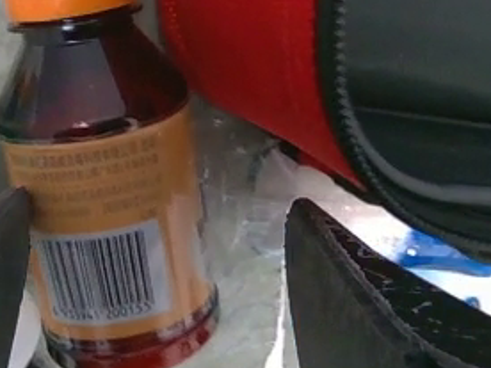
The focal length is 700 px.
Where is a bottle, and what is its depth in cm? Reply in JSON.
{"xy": [89, 116], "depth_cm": 14.2}
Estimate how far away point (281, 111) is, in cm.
12.9
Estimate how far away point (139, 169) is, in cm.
14.6
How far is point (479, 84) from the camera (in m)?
0.213
